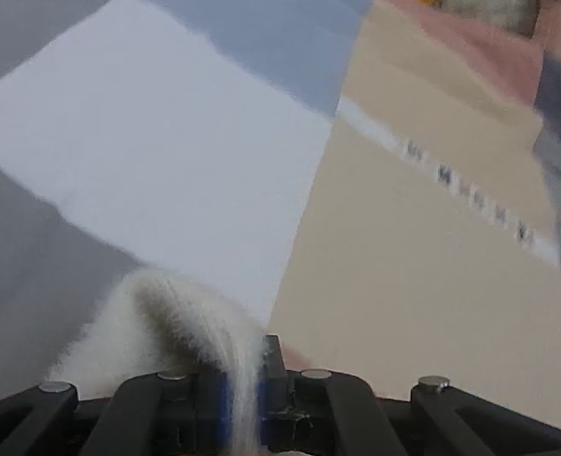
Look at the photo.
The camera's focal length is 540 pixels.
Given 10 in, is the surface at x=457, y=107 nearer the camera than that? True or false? False.
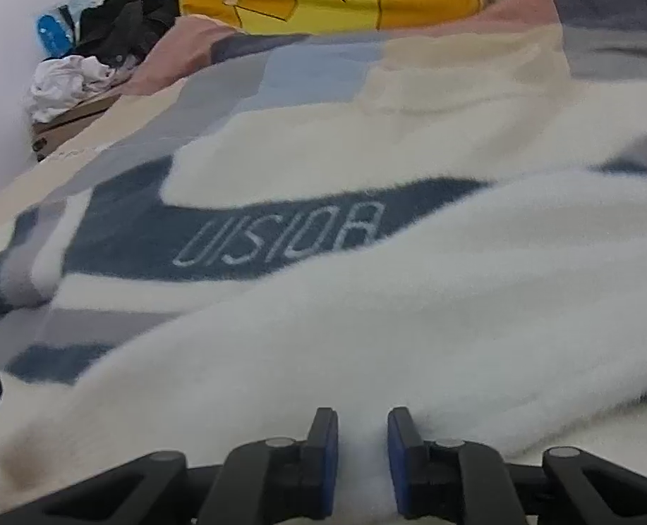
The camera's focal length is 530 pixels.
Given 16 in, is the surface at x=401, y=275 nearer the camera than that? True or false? True.
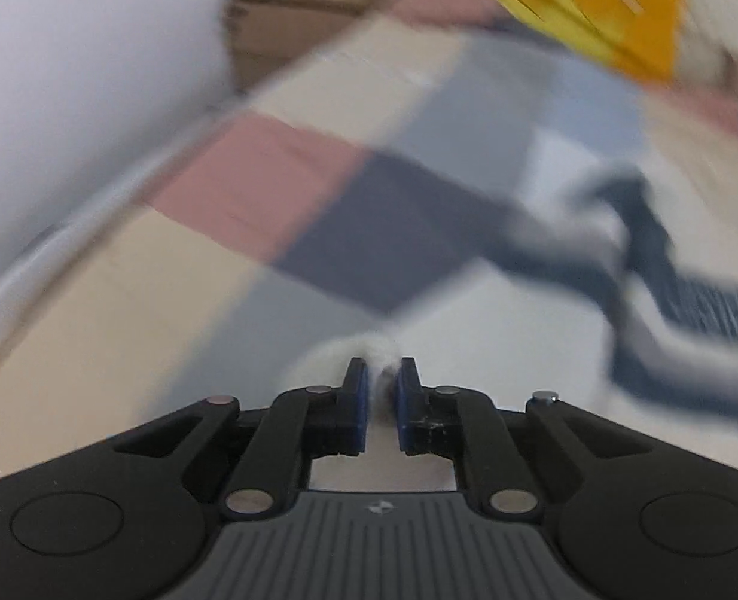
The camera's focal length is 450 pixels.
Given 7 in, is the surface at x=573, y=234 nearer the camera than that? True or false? False.
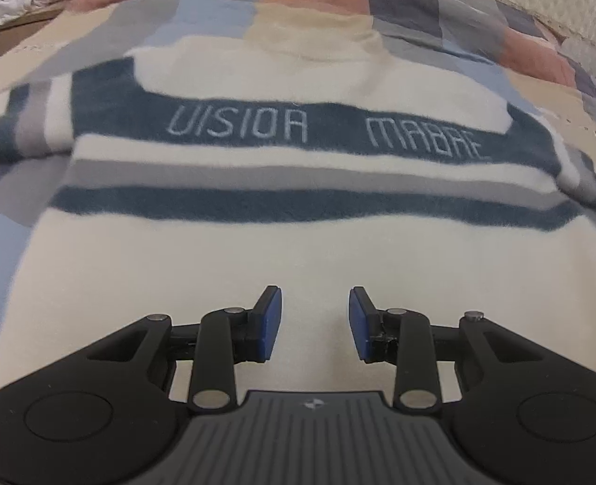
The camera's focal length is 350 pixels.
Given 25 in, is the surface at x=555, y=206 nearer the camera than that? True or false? True.
